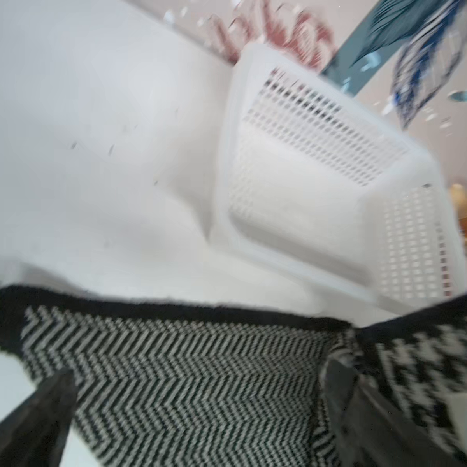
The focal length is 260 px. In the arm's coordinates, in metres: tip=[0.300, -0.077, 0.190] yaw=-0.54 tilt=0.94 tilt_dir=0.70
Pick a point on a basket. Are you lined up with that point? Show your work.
Basket: at (334, 206)
Going straight down, the gripper lands at: (124, 359)
Error right in the picture ≈ 0.310 m
Error up in the picture ≈ 0.209 m
Picture right, in the arm's axes = (cos(yaw), sin(yaw)) = (cos(-0.54), sin(-0.54)) = (0.858, -0.514)
Picture up, in the arm's axes = (-sin(yaw), cos(yaw)) = (0.514, 0.858)
Move = error right × picture right + error up × picture up = 0.310 × (0.858, -0.514) + 0.209 × (0.514, 0.858) = (0.373, 0.020) m
Goal = tip + move = (0.300, -0.077) + (0.373, 0.020) = (0.673, -0.057) m
Length of the move = √(0.373² + 0.020²) = 0.374 m
Lined up (within 0.02 m)? 0.374 ≥ 0.02, so no
